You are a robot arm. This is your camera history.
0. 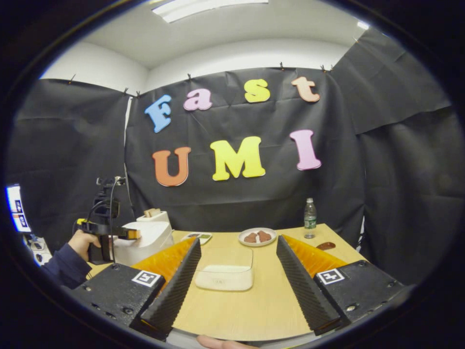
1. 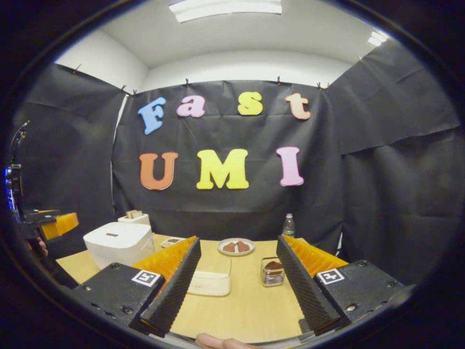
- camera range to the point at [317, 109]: 1047 millimeters
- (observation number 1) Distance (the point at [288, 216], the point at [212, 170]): 592 millimeters
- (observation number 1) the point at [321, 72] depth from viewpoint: 1215 millimeters
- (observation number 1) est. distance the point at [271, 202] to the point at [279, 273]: 630 millimeters
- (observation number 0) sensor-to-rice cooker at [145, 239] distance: 382 millimeters
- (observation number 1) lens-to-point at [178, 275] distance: 79 millimeters
